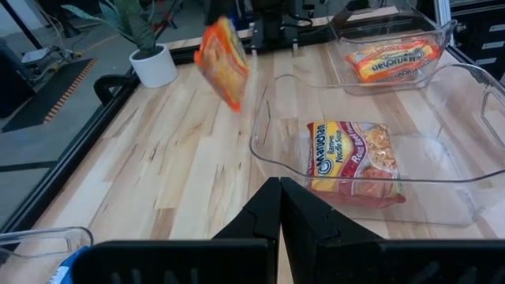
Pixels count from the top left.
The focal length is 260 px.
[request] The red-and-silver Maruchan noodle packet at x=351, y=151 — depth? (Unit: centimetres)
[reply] 32.7
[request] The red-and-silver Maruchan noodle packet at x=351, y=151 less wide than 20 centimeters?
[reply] Yes
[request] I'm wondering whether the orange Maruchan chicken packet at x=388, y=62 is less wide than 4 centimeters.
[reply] No
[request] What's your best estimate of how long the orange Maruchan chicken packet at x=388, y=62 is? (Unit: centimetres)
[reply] 15.1
